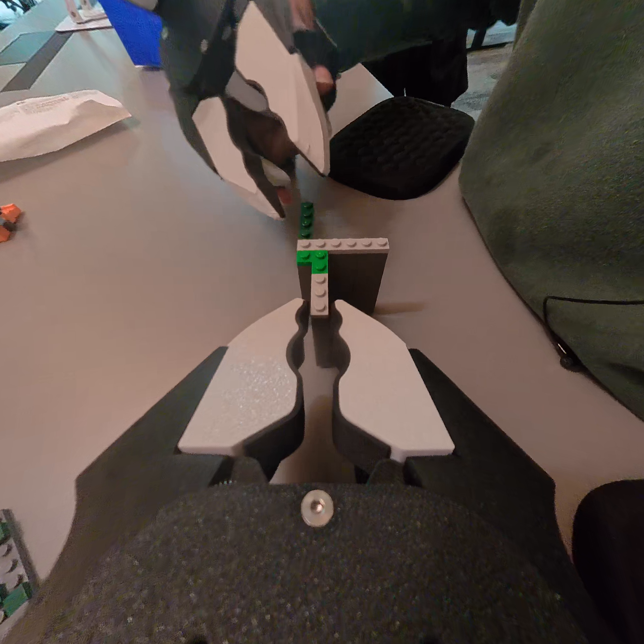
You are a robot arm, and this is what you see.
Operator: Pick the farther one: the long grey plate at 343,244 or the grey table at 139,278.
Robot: The grey table
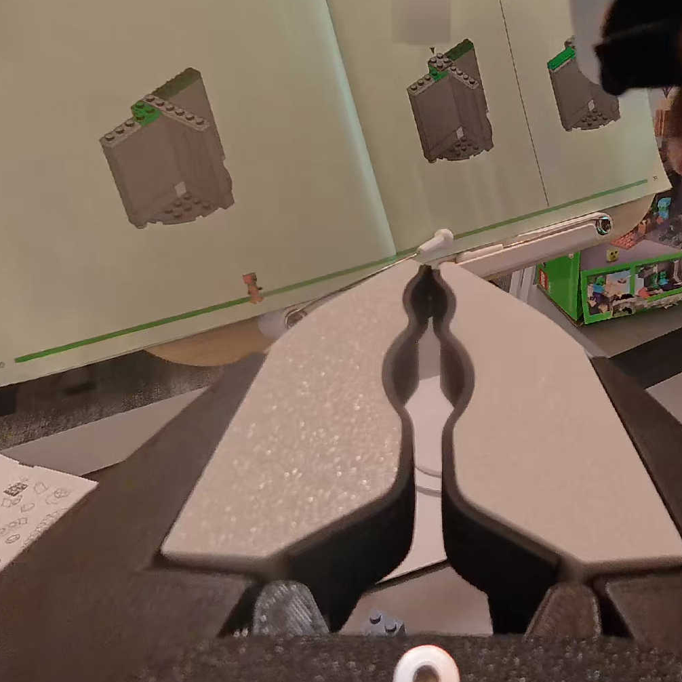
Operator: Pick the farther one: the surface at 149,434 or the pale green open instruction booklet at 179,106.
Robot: The surface at 149,434
